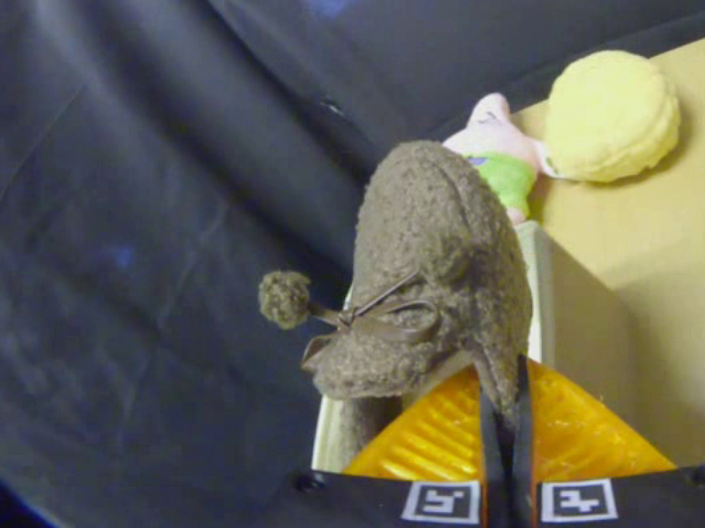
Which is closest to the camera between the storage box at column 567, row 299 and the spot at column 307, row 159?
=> The storage box at column 567, row 299 is nearer.
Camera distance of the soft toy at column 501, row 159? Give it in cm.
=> Roughly 46.7 cm from the viewpoint.
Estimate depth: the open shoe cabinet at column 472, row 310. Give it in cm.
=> The camera can't see the open shoe cabinet from here.
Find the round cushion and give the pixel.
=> column 610, row 116
